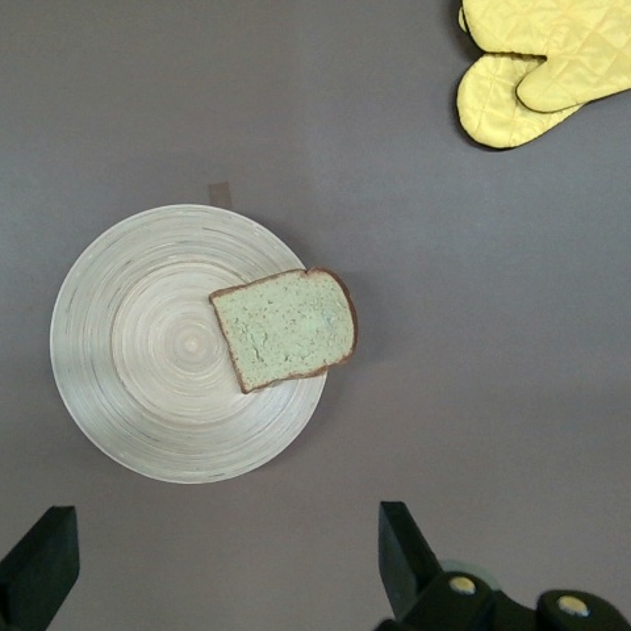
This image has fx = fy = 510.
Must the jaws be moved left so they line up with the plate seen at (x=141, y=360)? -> Yes.
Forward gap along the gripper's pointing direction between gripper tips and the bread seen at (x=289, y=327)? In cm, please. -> 36 cm.
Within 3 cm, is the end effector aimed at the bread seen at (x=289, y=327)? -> No.
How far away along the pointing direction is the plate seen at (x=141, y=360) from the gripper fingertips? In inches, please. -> 16 in.
